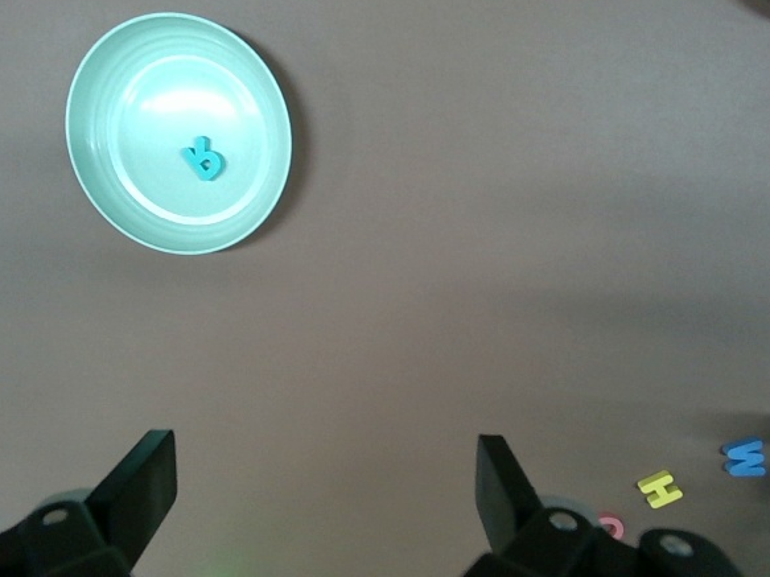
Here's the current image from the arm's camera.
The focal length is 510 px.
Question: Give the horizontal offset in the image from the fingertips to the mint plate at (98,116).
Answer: It's 22 cm left.

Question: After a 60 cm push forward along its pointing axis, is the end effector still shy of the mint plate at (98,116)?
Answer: no

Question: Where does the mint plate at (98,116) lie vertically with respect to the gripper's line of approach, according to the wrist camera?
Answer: Should be 17 cm up.

